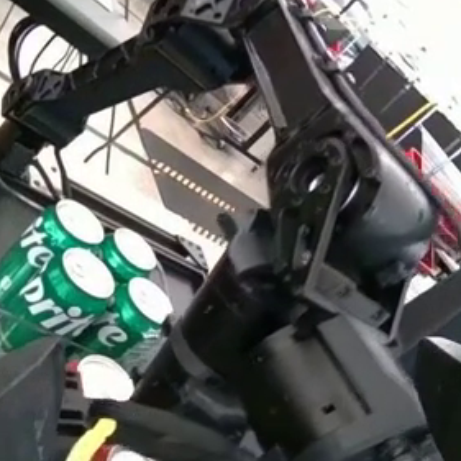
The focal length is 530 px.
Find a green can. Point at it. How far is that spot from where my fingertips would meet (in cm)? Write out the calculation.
Where the fingertips would meet: pixel (242, 358), depth ≈ 10.9 cm
Green can: pixel (56, 305), depth ≈ 44.4 cm
Ahead = object depth - fingertip depth = 44.4 - 10.9 = 33.5 cm
Right of the fingertips ≈ -12.3 cm
Down from the fingertips ≈ 1.3 cm
Distance = √(ahead² + right² + down²) = √(33.5² + (-12.3)² + 1.3²) = 35.7 cm
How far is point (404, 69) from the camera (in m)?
4.606
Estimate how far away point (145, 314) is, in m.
0.481
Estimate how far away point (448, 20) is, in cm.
434.5
